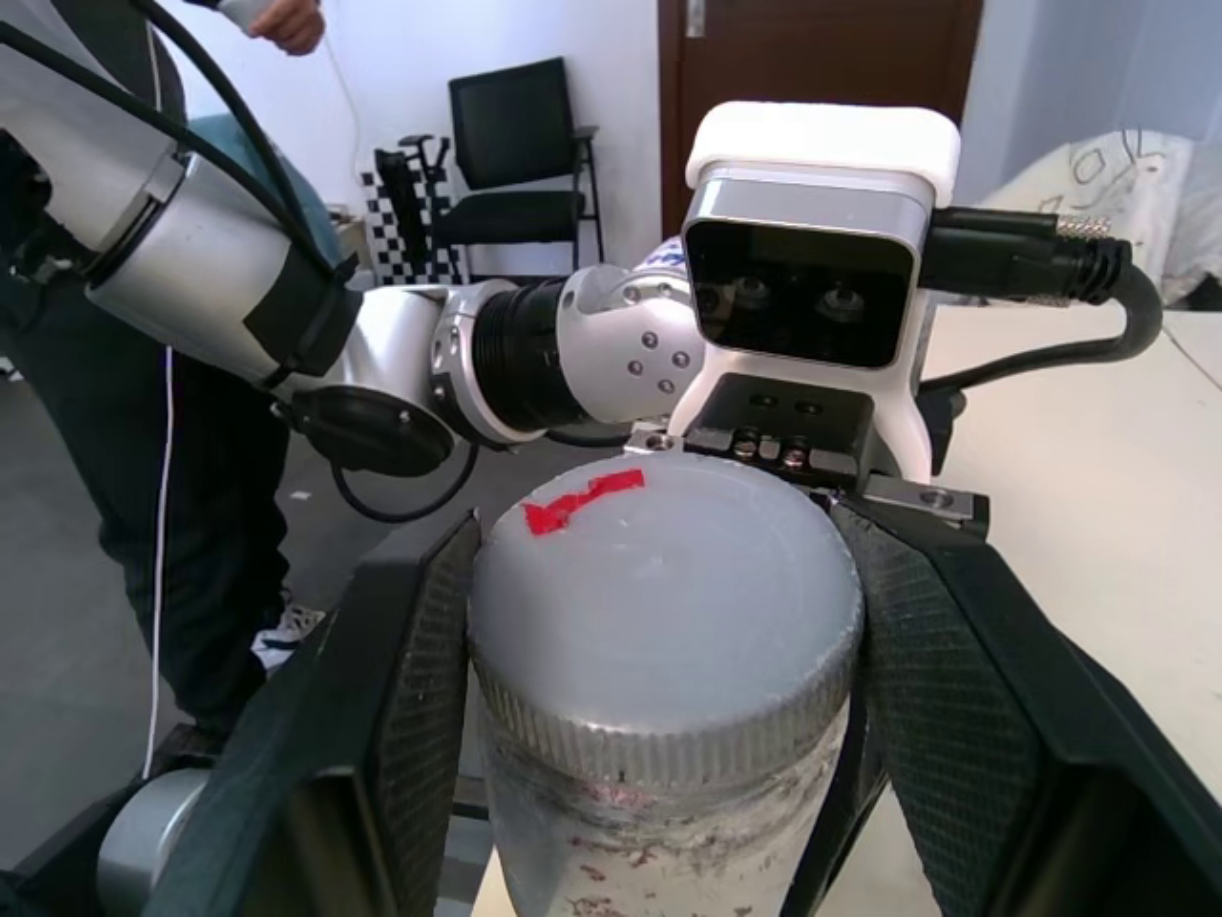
1. Am I right that the grey ribbed lid is wider than 7 cm? Yes or no?
No.
2. The grey ribbed lid is how far from the camera? Tell me briefly.
Estimated at 8.8 cm.
